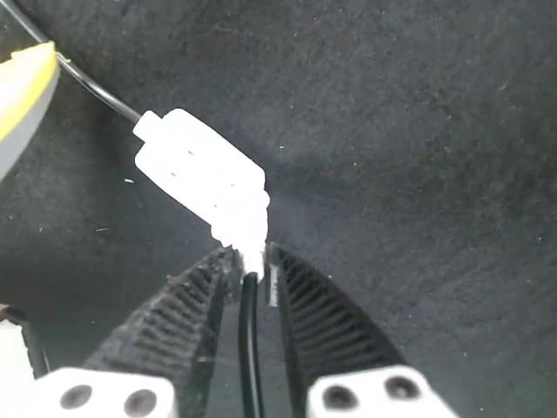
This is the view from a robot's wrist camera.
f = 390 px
Between the surface at <17, 145> and the surface at <525, 35>, the greater distance from the camera belongs to the surface at <525, 35>.
The camera sees the surface at <100, 123> at a depth of 16.9 centimetres.
From the surface at <525, 35> to the surface at <90, 333> it is 24.9 centimetres.
The estimated depth of the surface at <371, 139> from the camera is 16.7 centimetres.
Out of the surface at <90, 333> and the surface at <246, 139>, the one further from the camera is the surface at <90, 333>.
